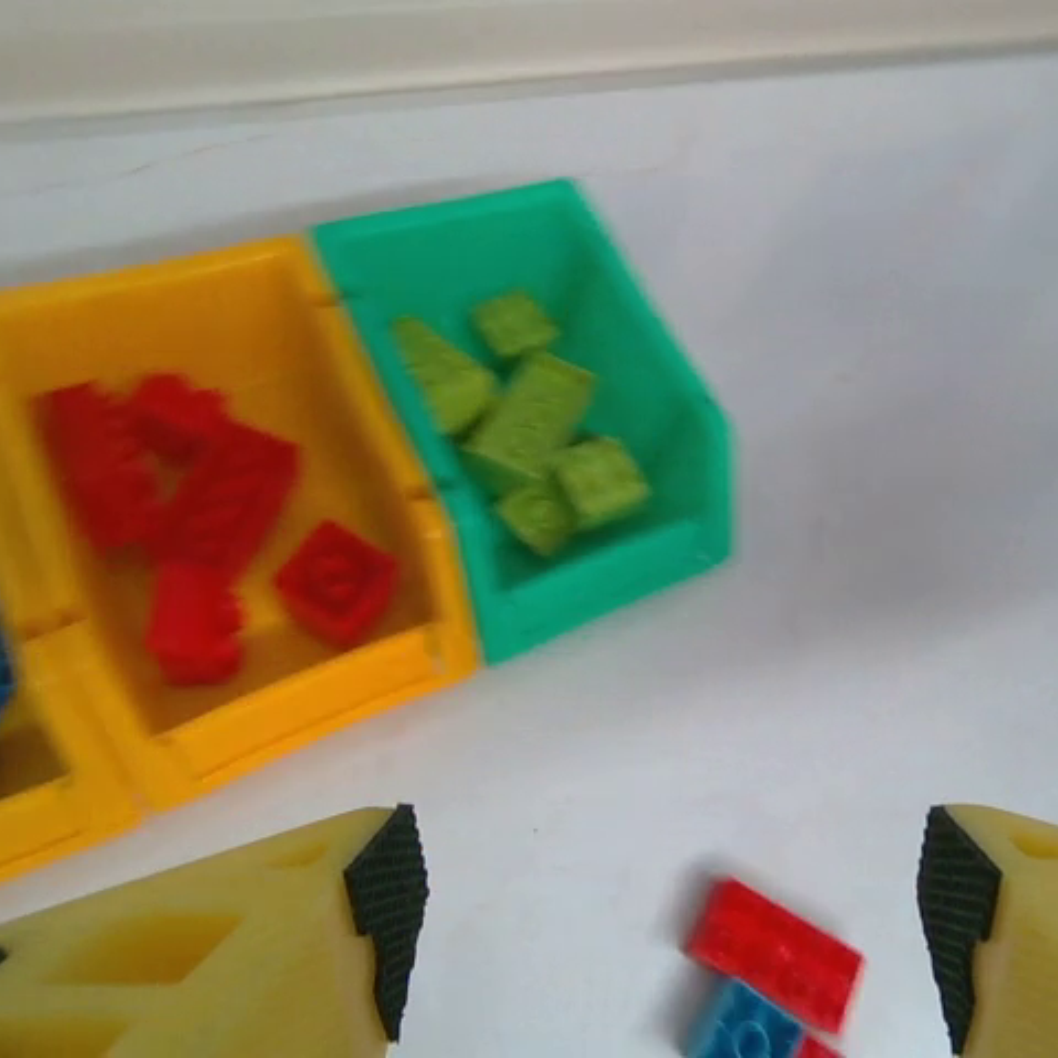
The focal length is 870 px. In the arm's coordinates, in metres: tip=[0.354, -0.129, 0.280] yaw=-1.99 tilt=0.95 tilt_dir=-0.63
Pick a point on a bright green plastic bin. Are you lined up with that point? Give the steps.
Bright green plastic bin: at (424, 263)
Going straight down, the gripper lands at: (469, 935)
Error right in the image ≈ -0.049 m
Error up in the image ≈ 0.260 m
Image right, in the arm's axes = (cos(yaw), sin(yaw)) = (cos(-1.99), sin(-1.99)) = (-0.407, -0.913)
Image up, in the arm's axes = (-sin(yaw), cos(yaw)) = (0.913, -0.407)
Move = error right × image right + error up × image up = -0.049 × (-0.407, -0.913) + 0.260 × (0.913, -0.407) = (0.257, -0.061) m
Target = tip + move = (0.354, -0.129) + (0.257, -0.061) = (0.611, -0.190) m
Length of the move = √(0.257² + (-0.061)²) = 0.264 m
Lined up (within 0.02 m)? 0.264 ≥ 0.02, so no
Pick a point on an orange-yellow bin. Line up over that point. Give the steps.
Orange-yellow bin: at (247, 320)
Going straight down, the gripper lands at: (469, 935)
Error right in the image ≈ -0.112 m
Error up in the image ≈ 0.216 m
Image right, in the arm's axes = (cos(yaw), sin(yaw)) = (cos(-1.99), sin(-1.99)) = (-0.407, -0.913)
Image up, in the arm's axes = (-sin(yaw), cos(yaw)) = (0.913, -0.407)
Move = error right × image right + error up × image up = -0.112 × (-0.407, -0.913) + 0.216 × (0.913, -0.407) = (0.243, 0.014) m
Target = tip + move = (0.354, -0.129) + (0.243, 0.014) = (0.597, -0.115) m
Length of the move = √(0.243² + 0.014²) = 0.243 m
Lined up before moving (within 0.02 m)? 0.243 ≥ 0.02, so no
